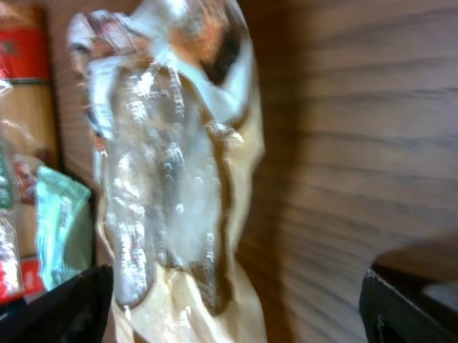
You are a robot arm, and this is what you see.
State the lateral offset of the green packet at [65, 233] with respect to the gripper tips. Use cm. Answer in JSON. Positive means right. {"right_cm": -14.3}
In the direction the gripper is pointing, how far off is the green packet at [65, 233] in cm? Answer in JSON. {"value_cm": 13.9}
